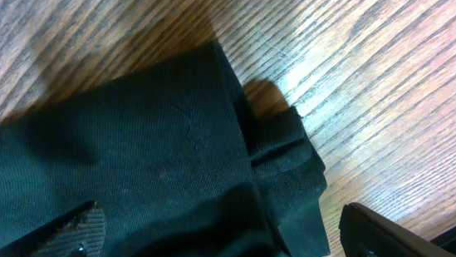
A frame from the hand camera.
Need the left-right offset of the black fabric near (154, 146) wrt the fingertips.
left by 0.028 m

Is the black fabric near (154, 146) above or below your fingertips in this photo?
above

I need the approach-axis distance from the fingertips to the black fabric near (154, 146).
approx. 0.025 m

